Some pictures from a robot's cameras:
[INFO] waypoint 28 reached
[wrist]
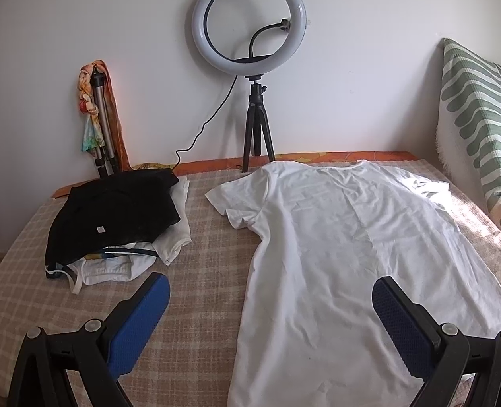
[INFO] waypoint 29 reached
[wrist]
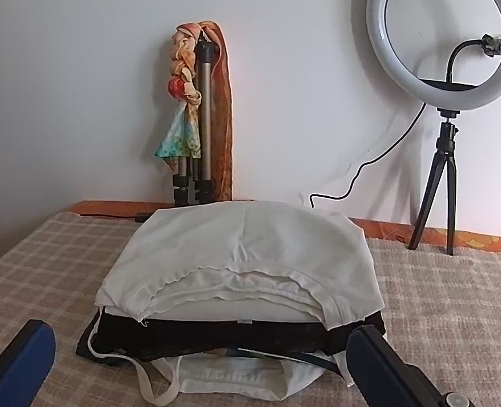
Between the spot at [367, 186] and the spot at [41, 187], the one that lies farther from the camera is the spot at [41, 187].
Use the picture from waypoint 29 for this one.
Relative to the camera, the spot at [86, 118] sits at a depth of 641 millimeters.
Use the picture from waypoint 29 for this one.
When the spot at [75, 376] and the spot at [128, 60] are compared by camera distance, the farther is the spot at [128, 60].
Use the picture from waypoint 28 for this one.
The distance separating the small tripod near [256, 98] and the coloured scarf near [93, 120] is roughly 411 millimeters.
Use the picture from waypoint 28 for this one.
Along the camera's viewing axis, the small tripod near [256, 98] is 512 millimeters out.
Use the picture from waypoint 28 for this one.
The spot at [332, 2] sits 424 millimeters from the camera.
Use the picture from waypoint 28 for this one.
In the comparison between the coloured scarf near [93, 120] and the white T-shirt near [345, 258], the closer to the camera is the white T-shirt.
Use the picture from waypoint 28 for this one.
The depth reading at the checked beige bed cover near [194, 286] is 320 millimeters.
